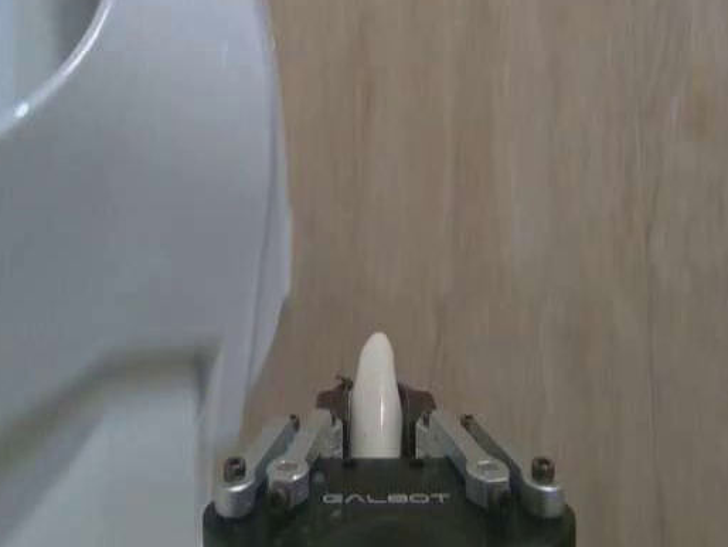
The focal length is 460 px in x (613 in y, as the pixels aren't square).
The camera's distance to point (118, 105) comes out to 6.9 in.
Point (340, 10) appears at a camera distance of 22.7 in.
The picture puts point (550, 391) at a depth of 17.3 in.
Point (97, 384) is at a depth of 7.5 in.
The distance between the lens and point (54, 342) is 6.6 in.
